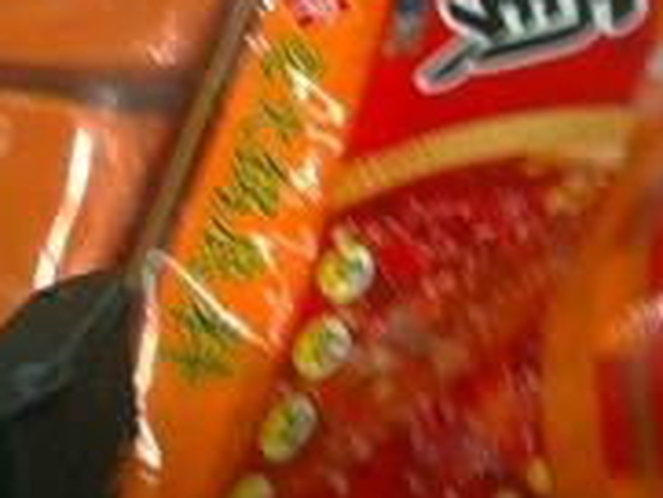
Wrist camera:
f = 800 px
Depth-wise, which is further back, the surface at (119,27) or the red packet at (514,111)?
Checking the surface at (119,27) against the red packet at (514,111), the farther from the camera turns out to be the surface at (119,27).
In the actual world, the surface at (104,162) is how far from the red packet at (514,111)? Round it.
The Euclidean distance from the surface at (104,162) to the red packet at (514,111) measures 6 cm.
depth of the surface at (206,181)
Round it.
The surface at (206,181) is at a depth of 12 cm.
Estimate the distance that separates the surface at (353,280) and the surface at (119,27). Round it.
From the surface at (353,280) to the surface at (119,27) it is 6 cm.
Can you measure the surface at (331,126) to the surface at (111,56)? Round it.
The 3D distance between the surface at (331,126) and the surface at (111,56) comes to 4 cm.
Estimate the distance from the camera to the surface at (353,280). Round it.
The range from the camera to the surface at (353,280) is 11 cm.
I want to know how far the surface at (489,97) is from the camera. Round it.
The distance between the camera and the surface at (489,97) comes out to 11 cm.
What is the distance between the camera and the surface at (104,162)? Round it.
The estimated depth of the surface at (104,162) from the camera is 12 cm.
